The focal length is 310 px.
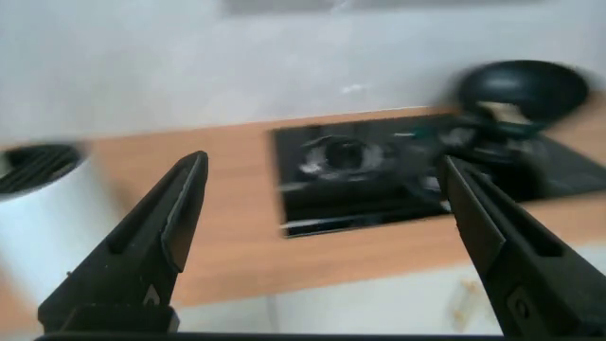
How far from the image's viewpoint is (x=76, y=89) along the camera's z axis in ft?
2.614

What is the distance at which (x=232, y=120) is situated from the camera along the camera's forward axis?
0.902m

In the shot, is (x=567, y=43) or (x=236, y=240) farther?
(x=567, y=43)

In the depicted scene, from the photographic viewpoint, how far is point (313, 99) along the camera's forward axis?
35.62 inches

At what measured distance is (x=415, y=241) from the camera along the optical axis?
0.497 meters

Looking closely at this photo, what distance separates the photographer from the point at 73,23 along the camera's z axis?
710 mm

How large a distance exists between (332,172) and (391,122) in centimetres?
28.9

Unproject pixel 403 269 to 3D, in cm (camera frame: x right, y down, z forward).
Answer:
(15.1, 14.9, 45.7)

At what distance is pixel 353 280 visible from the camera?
445mm

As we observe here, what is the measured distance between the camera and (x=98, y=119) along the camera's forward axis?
2.795 feet

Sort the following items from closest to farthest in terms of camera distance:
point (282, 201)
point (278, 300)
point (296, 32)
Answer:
point (278, 300) < point (282, 201) < point (296, 32)

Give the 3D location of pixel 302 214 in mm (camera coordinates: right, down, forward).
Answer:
(1, 81, 551)

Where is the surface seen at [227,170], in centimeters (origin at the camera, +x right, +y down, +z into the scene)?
(-16.1, 0.2, 67.3)

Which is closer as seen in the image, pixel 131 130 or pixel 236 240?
pixel 236 240

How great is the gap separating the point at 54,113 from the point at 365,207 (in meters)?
0.853

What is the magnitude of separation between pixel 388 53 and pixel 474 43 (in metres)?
0.256

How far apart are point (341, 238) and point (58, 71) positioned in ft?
2.637

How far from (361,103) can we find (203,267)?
2.201 ft

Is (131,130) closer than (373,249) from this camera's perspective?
No

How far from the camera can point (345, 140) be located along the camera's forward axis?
2.377 ft

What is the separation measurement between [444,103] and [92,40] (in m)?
0.986

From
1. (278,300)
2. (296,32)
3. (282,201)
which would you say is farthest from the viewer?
(296,32)

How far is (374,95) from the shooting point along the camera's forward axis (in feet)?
3.038
